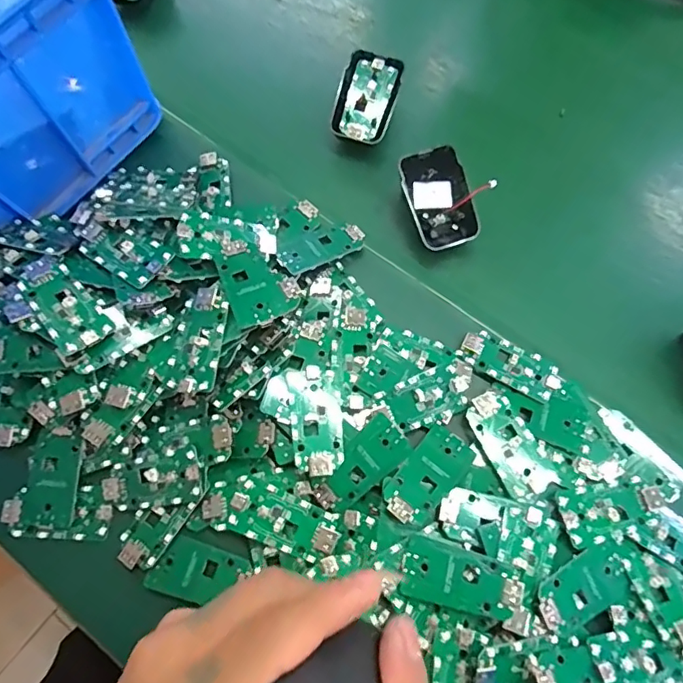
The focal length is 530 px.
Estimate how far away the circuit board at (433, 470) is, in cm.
31.2
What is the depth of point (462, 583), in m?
0.287
